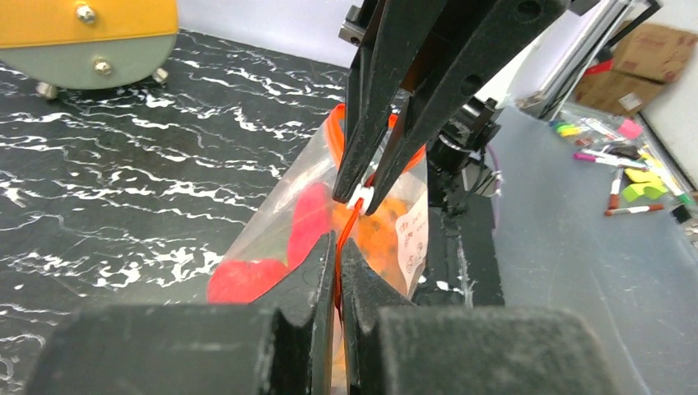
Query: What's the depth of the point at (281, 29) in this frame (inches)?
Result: Roughly 28.9 inches
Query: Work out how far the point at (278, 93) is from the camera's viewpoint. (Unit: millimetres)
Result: Roughly 643 millimetres
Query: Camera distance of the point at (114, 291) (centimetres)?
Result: Roughly 37.3 centimetres
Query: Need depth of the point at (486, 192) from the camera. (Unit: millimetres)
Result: Roughly 585 millimetres
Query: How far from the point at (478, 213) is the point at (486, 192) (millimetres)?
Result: Roughly 51 millimetres
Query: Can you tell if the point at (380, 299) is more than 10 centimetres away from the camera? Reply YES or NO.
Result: NO
